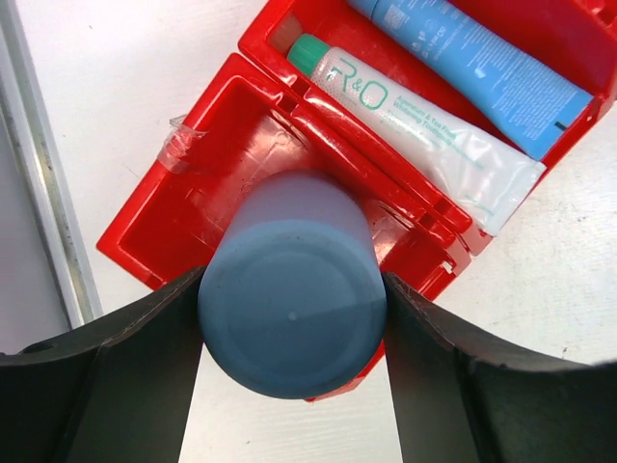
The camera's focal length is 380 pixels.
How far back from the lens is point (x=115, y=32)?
9.5 inches

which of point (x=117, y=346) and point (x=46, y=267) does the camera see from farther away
point (x=46, y=267)

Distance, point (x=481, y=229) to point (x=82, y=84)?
10.6 inches

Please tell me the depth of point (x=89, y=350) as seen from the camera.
2.8 inches

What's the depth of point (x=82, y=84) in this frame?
9.8 inches

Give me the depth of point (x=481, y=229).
8.5 inches

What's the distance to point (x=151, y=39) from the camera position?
9.6 inches

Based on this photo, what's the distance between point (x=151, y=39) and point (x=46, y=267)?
7.9 inches

